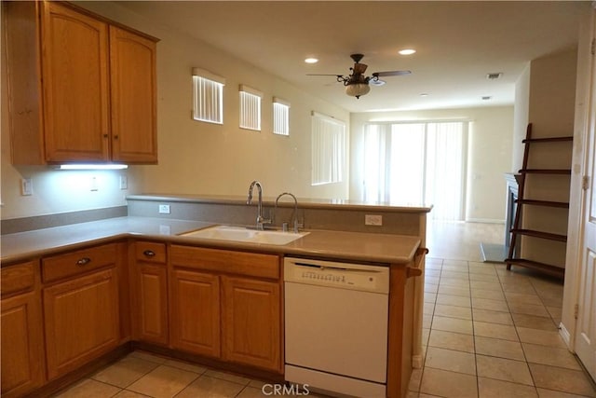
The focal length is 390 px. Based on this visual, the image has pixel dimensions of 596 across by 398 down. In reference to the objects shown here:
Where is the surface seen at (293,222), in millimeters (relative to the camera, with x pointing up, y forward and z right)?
(-172, 2883, -31)

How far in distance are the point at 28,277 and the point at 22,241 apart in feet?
1.22

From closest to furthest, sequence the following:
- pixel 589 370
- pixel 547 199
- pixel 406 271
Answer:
pixel 406 271 < pixel 589 370 < pixel 547 199

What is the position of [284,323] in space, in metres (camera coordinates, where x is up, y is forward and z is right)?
(-0.74, 2.31, -0.08)

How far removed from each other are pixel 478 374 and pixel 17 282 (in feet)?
9.21

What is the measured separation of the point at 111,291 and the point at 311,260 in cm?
140

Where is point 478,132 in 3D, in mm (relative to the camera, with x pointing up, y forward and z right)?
(1540, 9086, 4196)

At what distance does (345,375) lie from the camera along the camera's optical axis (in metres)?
2.19

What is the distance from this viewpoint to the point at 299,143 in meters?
6.70

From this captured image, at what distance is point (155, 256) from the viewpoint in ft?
8.68

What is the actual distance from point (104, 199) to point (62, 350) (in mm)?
1291

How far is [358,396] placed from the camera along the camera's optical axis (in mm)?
2174

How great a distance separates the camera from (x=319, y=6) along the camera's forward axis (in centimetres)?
322

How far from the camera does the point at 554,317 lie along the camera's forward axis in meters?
3.50

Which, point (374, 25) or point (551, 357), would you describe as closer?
point (551, 357)

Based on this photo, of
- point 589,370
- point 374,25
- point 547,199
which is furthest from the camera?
point 547,199

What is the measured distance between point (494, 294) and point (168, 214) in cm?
340

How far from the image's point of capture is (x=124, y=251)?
106 inches

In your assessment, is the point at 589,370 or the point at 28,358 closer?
the point at 28,358

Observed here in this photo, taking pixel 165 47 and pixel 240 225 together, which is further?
pixel 165 47

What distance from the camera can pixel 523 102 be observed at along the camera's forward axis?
5.39 m

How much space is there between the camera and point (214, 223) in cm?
314

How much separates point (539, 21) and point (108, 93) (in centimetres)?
377
